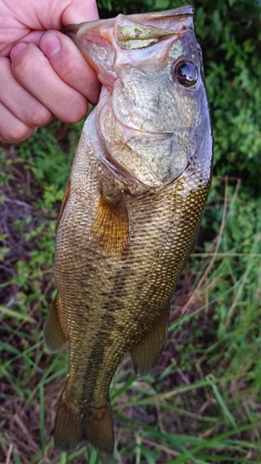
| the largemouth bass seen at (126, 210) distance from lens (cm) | 42.2 |
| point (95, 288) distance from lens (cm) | 44.0 |
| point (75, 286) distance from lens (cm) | 44.6 |
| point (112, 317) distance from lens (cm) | 44.9 |
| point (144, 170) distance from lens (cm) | 41.6 |
